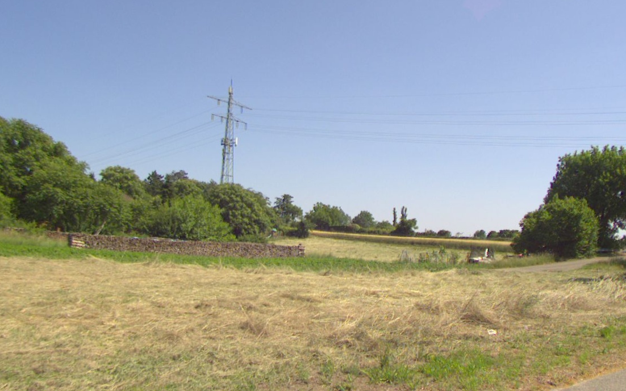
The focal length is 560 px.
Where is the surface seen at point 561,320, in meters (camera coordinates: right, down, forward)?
(4.15, 2.02, 9.47)

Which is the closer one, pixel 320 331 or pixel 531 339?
pixel 531 339

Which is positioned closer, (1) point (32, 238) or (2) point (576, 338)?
(2) point (576, 338)

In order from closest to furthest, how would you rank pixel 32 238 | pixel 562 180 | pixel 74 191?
pixel 32 238, pixel 74 191, pixel 562 180

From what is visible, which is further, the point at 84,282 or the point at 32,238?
the point at 32,238

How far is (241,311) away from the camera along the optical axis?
10788mm

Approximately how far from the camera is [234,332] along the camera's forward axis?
8437 millimetres

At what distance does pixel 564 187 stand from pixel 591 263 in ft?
59.4

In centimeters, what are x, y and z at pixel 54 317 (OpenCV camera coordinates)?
(-432, 196, 912)

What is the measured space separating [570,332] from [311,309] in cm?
453

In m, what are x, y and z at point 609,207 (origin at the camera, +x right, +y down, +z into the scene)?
(34.70, 1.46, 67.80)

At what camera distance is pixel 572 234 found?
5852 cm

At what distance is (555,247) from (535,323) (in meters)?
54.2

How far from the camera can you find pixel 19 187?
55.3 m

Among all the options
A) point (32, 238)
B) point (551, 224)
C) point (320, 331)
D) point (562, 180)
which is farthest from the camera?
point (562, 180)

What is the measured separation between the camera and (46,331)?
8.07 m

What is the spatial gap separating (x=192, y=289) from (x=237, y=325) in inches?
264

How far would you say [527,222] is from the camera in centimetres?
5880

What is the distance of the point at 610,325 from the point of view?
8.97 meters

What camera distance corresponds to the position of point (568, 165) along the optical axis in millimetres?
69509

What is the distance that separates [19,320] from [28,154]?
54844mm

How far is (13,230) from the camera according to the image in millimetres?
43909

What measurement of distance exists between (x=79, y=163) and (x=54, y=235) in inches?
661
